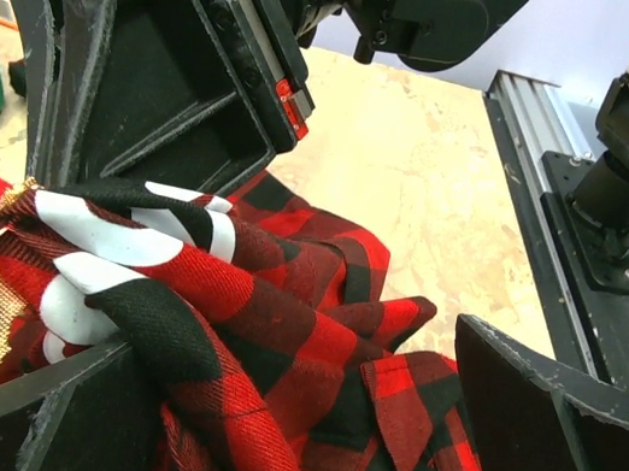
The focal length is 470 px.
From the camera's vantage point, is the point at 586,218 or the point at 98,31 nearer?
the point at 98,31

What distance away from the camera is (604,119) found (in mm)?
401

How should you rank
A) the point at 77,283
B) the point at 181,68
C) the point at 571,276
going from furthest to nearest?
the point at 571,276 > the point at 181,68 > the point at 77,283

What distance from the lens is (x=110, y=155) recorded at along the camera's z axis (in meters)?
0.127

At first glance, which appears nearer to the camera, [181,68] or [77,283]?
[77,283]

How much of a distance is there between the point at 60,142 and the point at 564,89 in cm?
72.8

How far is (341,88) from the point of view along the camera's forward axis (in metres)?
0.557

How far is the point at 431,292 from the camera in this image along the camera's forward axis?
368 mm

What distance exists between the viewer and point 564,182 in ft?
1.610

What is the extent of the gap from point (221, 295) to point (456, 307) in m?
0.274

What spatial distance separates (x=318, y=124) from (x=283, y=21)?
1.146ft

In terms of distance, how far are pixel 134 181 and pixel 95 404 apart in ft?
0.179

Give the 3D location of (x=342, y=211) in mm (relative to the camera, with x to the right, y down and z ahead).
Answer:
(25, -21, 413)

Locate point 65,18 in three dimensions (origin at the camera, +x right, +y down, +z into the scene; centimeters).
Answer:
(-6.4, -5.6, 12.5)

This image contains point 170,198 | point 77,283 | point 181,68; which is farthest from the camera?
point 181,68

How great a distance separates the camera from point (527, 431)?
9.0 centimetres

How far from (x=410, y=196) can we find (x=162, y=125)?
0.333m

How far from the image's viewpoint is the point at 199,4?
5.34 inches

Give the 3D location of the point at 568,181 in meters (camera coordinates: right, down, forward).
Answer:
(0.276, -0.059, 0.493)

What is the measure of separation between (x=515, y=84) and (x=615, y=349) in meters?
0.435

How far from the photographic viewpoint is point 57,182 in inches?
4.59

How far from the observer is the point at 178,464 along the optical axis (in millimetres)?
106

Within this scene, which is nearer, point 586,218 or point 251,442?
point 251,442
